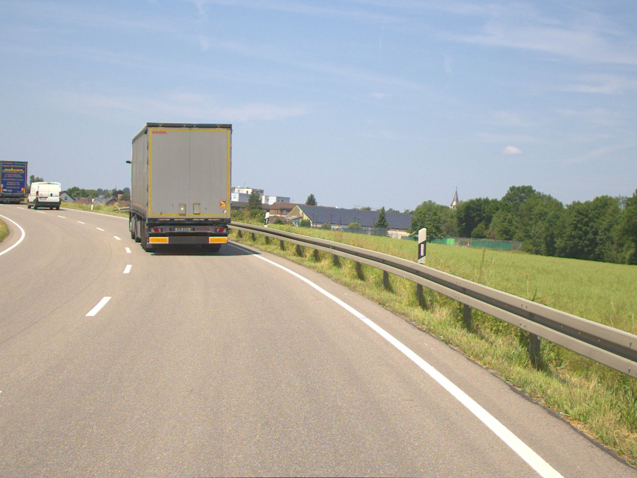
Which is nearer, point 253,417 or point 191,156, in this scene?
point 253,417

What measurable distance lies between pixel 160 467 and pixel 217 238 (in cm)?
3244

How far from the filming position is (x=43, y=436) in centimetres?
919

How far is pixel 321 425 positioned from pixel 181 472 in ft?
5.85

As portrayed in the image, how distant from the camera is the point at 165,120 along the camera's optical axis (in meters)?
40.0

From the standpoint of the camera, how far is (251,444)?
8.85m

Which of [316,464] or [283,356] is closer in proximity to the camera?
[316,464]

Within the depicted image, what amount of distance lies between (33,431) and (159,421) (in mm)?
998

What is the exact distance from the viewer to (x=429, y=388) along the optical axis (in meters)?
11.8

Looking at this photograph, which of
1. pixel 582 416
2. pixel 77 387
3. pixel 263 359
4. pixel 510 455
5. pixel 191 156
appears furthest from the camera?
pixel 191 156

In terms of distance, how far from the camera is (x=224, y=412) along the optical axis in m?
10.4

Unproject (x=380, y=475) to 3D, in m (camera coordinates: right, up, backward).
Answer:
(0.36, -1.37, -7.97)

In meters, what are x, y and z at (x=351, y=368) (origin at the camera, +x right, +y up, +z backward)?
(0.32, -1.24, -13.21)

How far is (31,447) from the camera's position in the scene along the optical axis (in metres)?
8.78

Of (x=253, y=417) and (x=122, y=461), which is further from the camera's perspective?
(x=253, y=417)

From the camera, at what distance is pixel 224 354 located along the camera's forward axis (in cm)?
1435

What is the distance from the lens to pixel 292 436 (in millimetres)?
9209

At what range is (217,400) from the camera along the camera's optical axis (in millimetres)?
11001

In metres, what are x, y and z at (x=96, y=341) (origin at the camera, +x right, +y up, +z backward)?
(-2.57, -1.17, -15.74)

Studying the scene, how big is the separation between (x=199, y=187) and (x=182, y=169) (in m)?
0.73

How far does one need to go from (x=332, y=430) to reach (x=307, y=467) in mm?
1302

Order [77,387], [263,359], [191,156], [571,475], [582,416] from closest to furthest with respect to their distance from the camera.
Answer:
[571,475]
[582,416]
[77,387]
[263,359]
[191,156]

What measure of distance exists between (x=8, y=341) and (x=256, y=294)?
8596 millimetres
